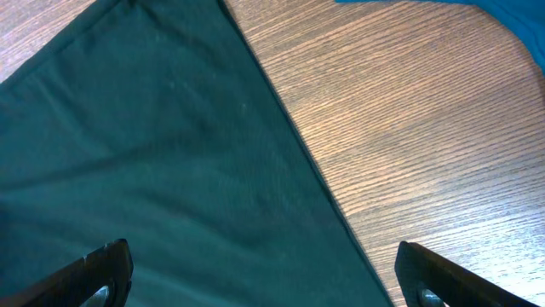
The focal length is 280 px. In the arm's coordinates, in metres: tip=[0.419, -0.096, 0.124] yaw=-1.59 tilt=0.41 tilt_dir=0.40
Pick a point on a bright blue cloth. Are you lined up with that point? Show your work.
Bright blue cloth: at (529, 17)
Going straight down, the gripper lands at: (299, 185)
Gap right in the picture ≈ 0.149 m
Gap up in the picture ≈ 0.119 m
Picture right, in the arm's axes = (cos(yaw), sin(yaw)) = (cos(-1.59), sin(-1.59)) = (-0.019, -1.000)
Picture up, in the arm's axes = (-sin(yaw), cos(yaw)) = (1.000, -0.019)
Move = gap right * picture right + gap up * picture up = 0.149 * (-0.019, -1.000) + 0.119 * (1.000, -0.019) = (0.116, -0.151) m
Target = tip + move = (0.419, -0.096) + (0.116, -0.151) = (0.535, -0.247) m
Length of the move = sqrt(0.116^2 + (-0.151)^2) = 0.190 m
Lined up (within 0.02 m)? 0.190 >= 0.02, so no
